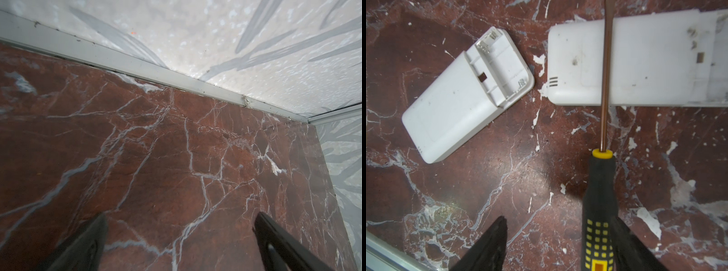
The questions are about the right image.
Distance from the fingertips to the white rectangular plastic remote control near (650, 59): 11.6 cm.
